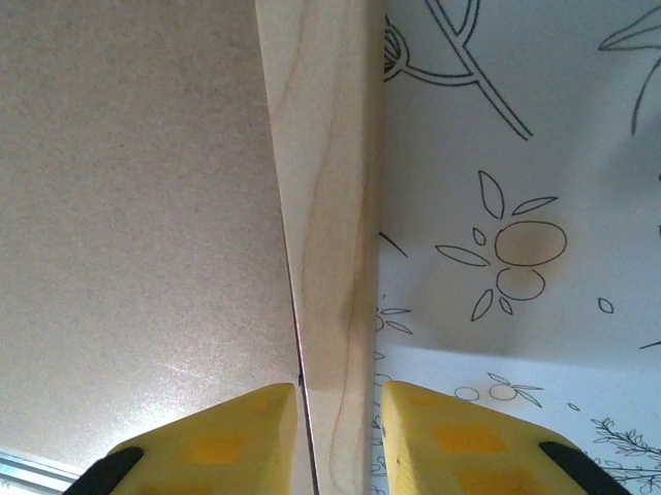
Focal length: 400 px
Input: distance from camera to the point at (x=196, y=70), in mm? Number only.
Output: 71
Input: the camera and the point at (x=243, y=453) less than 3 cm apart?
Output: no
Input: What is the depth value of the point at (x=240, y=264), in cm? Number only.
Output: 9
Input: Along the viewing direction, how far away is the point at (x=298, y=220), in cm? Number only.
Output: 8
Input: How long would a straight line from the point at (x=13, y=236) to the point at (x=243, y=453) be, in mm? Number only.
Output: 89
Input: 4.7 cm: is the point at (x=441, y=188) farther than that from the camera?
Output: yes
